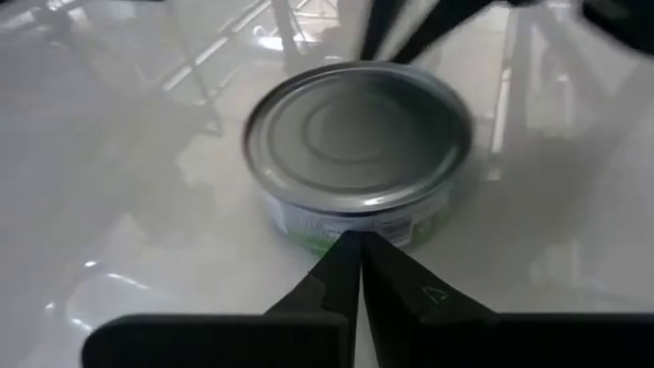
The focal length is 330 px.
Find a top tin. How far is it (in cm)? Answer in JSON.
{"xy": [358, 136], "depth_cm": 11.7}
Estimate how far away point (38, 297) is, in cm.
12.7
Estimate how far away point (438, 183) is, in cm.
10.4
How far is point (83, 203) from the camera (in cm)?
15.7
